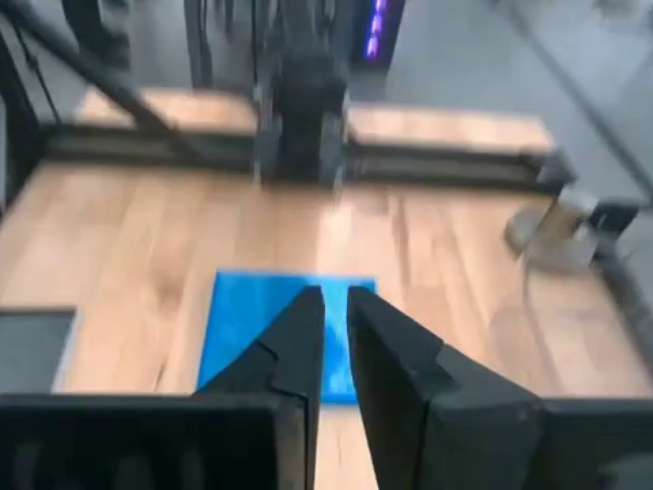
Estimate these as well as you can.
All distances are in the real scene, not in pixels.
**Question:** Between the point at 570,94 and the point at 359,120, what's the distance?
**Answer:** around 2607 mm

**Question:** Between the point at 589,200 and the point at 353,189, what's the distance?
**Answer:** around 276 mm

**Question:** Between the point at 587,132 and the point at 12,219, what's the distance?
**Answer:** around 2752 mm

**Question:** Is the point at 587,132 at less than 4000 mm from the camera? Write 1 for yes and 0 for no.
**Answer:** 1

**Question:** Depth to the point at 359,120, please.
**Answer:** around 706 mm

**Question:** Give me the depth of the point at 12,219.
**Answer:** around 497 mm

